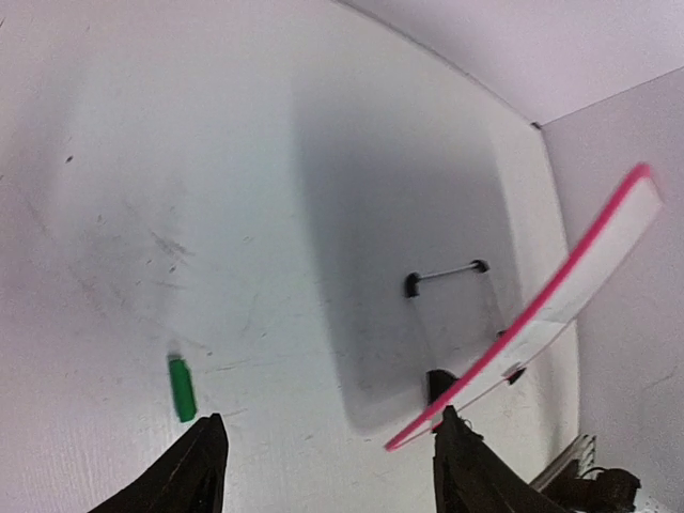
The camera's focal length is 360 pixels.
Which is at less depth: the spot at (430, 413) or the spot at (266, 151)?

The spot at (430, 413) is closer to the camera.

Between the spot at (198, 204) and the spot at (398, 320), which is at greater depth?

Farther: the spot at (398, 320)

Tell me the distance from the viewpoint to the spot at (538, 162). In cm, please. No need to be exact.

68 centimetres.

